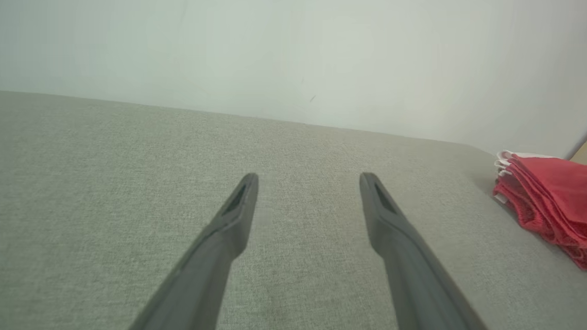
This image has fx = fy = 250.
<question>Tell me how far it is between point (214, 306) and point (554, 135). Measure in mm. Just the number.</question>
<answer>1389</answer>
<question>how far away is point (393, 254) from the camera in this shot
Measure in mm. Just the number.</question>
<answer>71</answer>
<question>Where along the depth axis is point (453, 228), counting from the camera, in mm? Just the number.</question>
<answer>274</answer>
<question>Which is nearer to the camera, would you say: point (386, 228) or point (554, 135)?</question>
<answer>point (386, 228)</answer>
